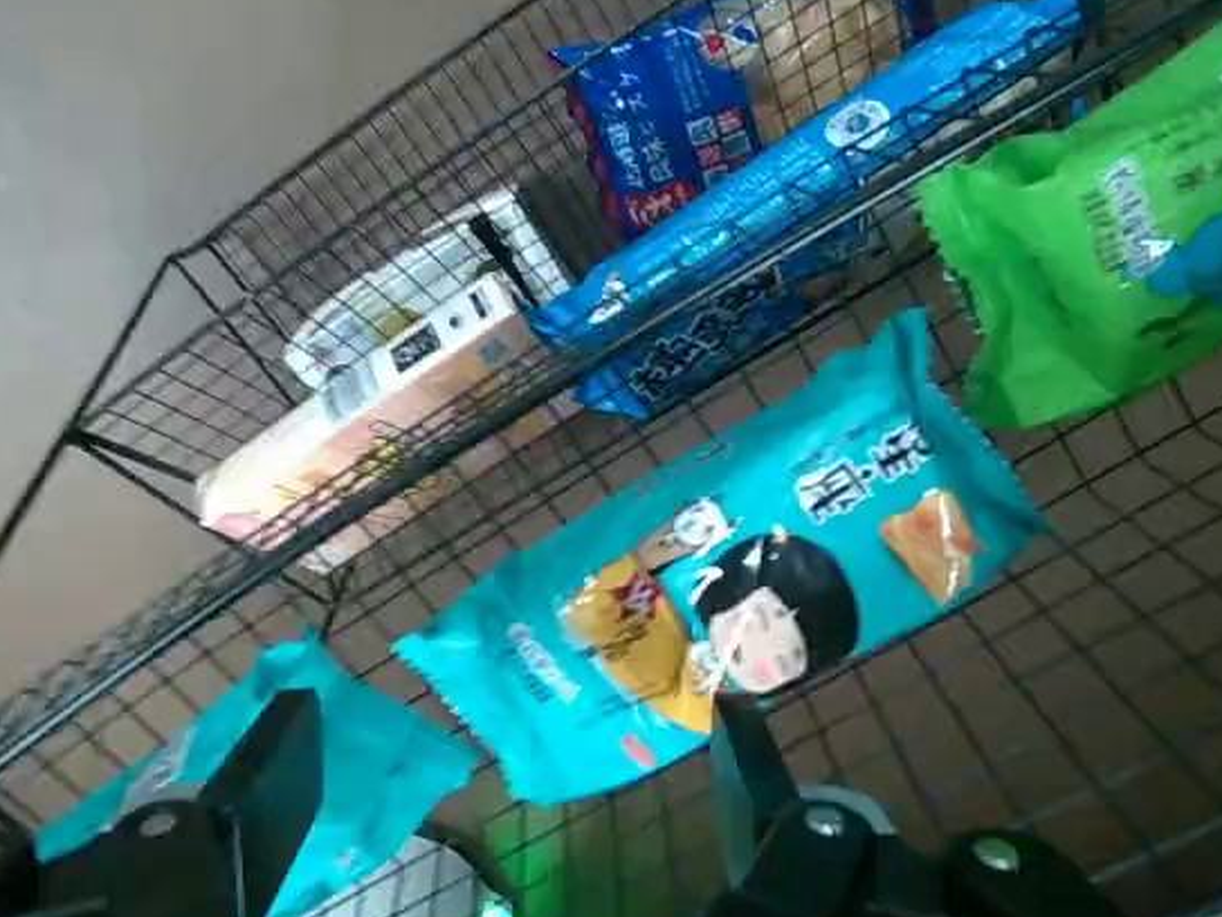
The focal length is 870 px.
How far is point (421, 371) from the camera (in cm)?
33.5
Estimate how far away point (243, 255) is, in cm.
52.0
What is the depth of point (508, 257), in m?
0.47
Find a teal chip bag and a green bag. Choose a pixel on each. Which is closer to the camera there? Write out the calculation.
Teal chip bag: at (843, 518), depth ≈ 15.8 cm
Green bag: at (1113, 248), depth ≈ 13.7 cm
Depths: 13.7 < 15.8
Closer: green bag
